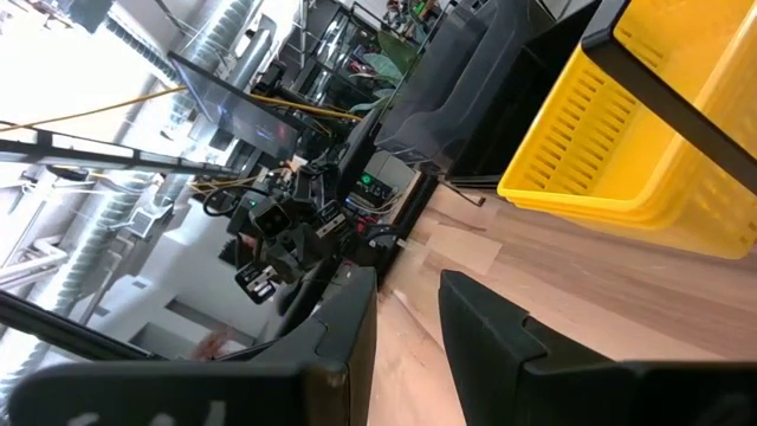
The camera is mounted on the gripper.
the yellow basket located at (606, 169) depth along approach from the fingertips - 16 centimeters
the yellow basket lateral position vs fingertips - 15 centimeters to the right
